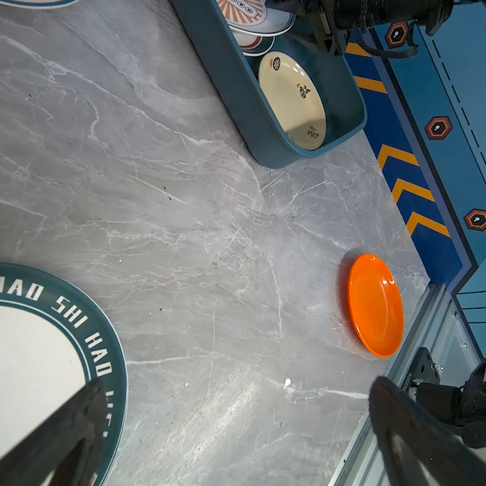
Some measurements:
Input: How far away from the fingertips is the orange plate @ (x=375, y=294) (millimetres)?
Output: About 428 mm
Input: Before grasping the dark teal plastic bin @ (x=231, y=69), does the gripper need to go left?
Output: Yes
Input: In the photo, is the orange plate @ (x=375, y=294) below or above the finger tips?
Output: Above
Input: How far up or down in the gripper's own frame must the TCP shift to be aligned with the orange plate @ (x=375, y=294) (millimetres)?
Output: 197 mm down
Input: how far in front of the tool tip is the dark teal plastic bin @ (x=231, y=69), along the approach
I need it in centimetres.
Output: About 29.9 cm
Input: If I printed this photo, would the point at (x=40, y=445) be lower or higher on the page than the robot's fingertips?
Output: Lower
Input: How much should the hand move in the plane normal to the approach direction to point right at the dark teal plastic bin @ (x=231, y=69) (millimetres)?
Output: 10 mm left, then 109 mm up
